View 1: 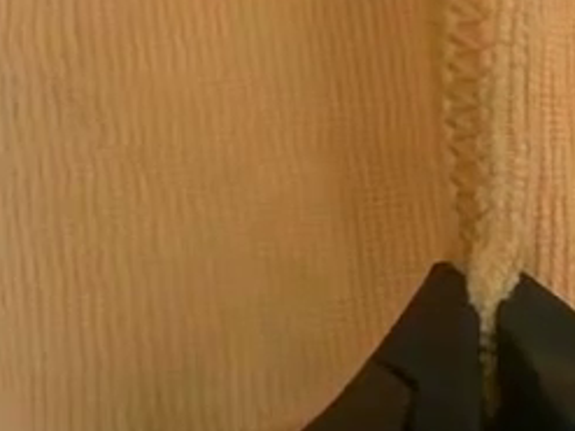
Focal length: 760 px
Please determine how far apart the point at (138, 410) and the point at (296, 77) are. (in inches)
2.7 inches

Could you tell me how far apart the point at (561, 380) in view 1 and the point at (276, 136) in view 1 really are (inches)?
3.5 inches

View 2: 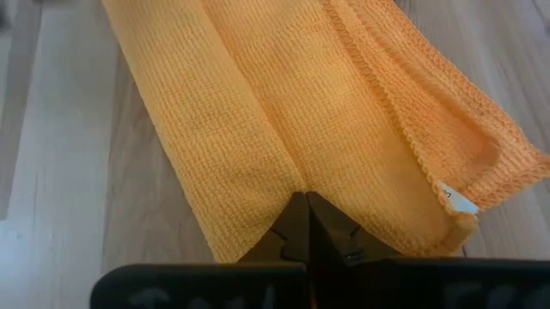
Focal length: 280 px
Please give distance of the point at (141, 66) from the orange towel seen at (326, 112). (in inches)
3.0 inches

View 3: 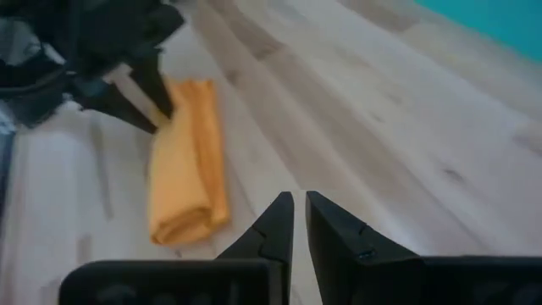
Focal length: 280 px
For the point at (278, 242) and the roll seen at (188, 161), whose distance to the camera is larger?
The roll seen at (188, 161)

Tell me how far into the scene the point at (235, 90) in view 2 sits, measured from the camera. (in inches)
4.4 inches

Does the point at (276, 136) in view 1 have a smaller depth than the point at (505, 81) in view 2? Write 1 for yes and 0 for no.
0

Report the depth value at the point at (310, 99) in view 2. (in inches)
4.5 inches

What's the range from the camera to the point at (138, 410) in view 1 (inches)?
5.5 inches

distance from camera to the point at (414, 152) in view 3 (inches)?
8.8 inches

